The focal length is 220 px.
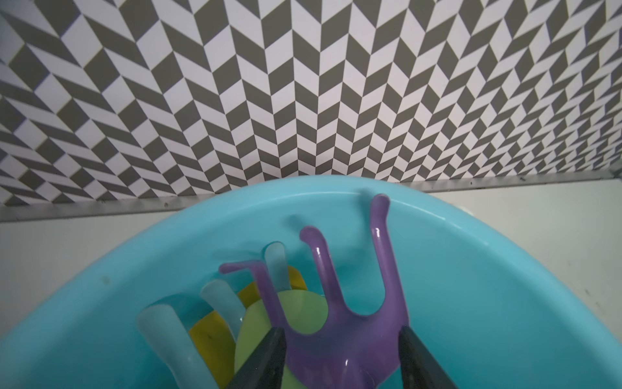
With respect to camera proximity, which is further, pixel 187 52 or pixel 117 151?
pixel 117 151

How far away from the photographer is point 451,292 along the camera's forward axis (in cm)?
12.4

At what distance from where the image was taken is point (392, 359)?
92mm

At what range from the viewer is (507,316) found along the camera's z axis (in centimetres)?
10.7

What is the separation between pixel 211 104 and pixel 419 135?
0.266 metres

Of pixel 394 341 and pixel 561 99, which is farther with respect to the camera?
pixel 561 99

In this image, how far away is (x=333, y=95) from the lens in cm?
24.4

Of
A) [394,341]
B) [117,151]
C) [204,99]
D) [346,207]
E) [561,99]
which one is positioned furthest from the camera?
[561,99]

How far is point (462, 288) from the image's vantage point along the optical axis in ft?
0.391

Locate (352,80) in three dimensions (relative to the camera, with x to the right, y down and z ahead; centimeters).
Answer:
(3.2, -12.2, 23.4)

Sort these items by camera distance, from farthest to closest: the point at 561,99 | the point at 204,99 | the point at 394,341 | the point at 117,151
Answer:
the point at 561,99 > the point at 117,151 > the point at 204,99 > the point at 394,341

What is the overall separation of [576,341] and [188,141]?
335mm

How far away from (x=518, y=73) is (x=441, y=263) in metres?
0.273

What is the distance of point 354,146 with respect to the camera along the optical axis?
0.304m

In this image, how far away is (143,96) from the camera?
21.2 cm

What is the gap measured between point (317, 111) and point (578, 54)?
299 mm

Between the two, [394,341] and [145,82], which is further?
[145,82]

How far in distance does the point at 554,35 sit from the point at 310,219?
1.043 feet

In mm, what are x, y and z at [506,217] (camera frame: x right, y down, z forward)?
(310, 23, 367)

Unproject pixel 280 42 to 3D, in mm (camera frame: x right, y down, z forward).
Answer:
(-38, -135, 196)

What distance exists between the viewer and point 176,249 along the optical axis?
0.094 m

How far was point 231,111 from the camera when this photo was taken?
0.238m

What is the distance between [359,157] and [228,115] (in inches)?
7.12
